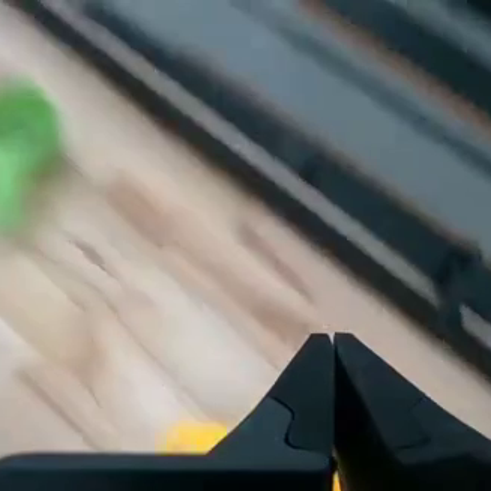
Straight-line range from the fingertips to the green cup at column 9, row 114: 17in.
